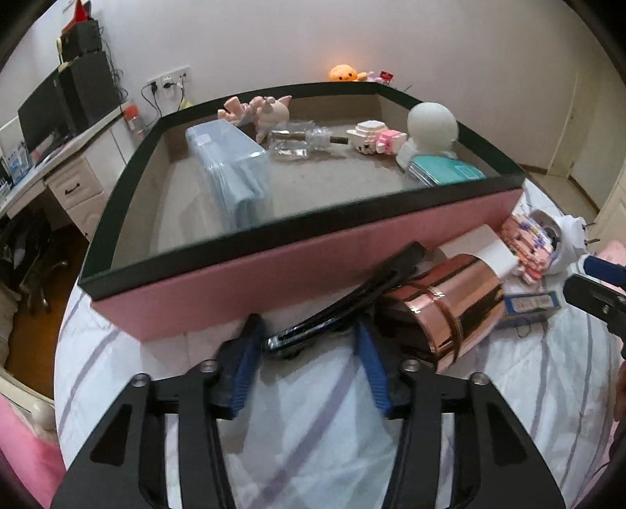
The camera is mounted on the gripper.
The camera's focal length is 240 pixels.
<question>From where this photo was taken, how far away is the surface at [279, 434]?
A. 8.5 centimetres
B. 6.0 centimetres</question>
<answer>A.</answer>
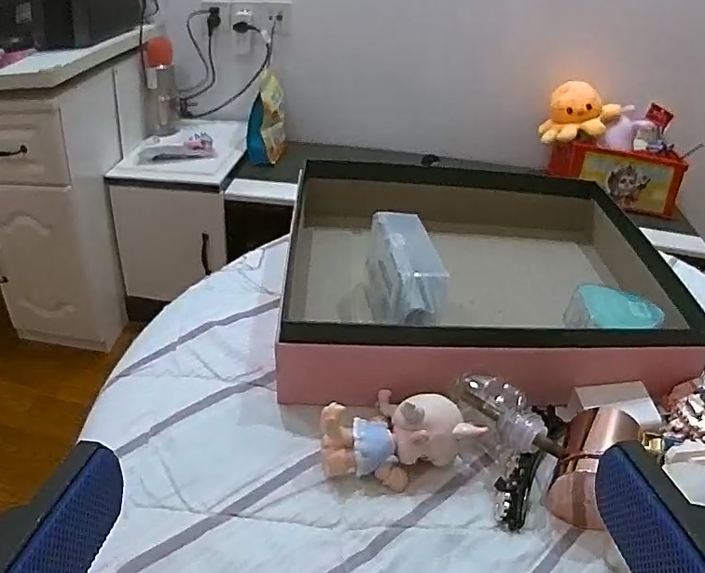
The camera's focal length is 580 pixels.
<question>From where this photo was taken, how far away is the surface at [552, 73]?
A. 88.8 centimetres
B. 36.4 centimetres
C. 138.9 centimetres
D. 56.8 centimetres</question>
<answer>C.</answer>
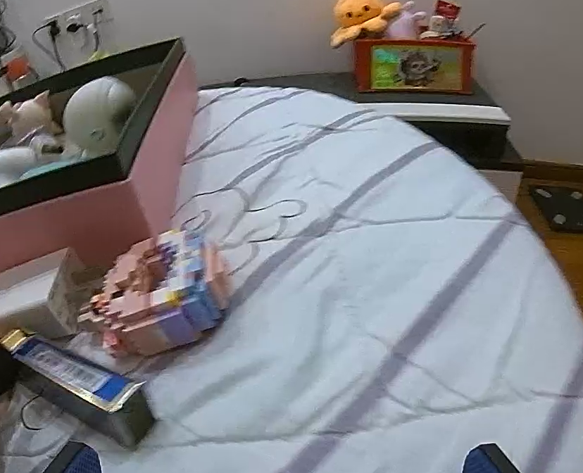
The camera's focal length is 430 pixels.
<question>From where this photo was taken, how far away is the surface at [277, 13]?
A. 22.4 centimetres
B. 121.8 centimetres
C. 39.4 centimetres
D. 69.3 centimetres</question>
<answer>B.</answer>
